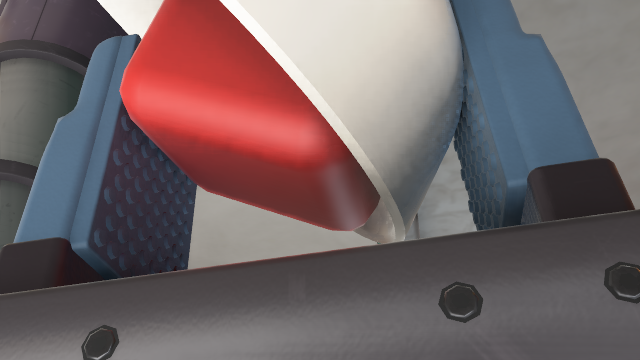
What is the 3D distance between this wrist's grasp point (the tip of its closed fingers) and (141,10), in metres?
0.058

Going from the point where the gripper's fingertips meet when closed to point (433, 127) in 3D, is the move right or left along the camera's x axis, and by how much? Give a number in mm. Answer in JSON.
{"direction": "right", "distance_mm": 22}

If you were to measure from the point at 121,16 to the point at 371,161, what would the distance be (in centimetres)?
10.7

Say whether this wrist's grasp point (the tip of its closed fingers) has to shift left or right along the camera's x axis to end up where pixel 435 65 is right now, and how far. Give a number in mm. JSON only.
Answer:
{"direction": "right", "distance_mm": 21}

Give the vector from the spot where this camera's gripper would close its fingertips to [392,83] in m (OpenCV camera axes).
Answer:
(0.014, 0.011, -0.049)

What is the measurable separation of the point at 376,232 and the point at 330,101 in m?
0.059

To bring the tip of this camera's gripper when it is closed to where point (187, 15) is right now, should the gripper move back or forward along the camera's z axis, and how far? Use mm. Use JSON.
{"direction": "back", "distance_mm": 34}

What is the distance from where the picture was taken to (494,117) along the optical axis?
86 millimetres

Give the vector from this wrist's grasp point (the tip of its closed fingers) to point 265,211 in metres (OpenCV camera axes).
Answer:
(-0.236, 0.163, 2.332)

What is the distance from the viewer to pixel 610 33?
1.545 feet

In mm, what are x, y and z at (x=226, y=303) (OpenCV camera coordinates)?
(-11, 15, 68)

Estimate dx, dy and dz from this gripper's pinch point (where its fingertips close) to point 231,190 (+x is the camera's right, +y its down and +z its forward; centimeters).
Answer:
(-1.5, 2.7, -1.4)

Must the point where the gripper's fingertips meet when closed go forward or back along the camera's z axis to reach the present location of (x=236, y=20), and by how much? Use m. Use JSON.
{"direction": "back", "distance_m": 0.036}

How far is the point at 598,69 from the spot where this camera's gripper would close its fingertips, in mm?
460

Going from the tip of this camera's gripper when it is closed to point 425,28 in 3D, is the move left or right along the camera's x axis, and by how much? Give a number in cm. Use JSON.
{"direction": "right", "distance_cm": 1.9}

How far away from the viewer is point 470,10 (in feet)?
0.334

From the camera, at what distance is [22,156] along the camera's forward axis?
1.821 feet

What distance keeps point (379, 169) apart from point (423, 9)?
0.025 m

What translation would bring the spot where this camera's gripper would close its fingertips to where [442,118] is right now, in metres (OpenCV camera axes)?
(0.024, 0.015, -0.035)

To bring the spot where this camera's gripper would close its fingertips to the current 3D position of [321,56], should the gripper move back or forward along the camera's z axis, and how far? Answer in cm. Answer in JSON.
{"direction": "back", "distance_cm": 5.8}
